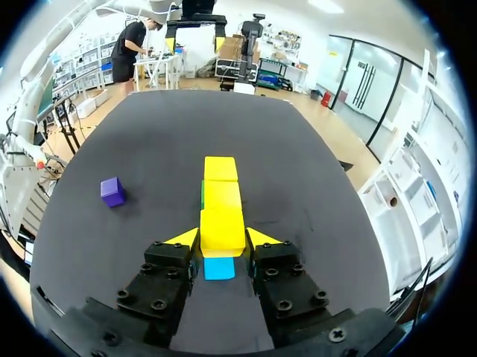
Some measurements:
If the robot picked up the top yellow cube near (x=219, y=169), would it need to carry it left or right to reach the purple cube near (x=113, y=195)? Left
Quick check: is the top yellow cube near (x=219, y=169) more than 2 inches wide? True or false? False
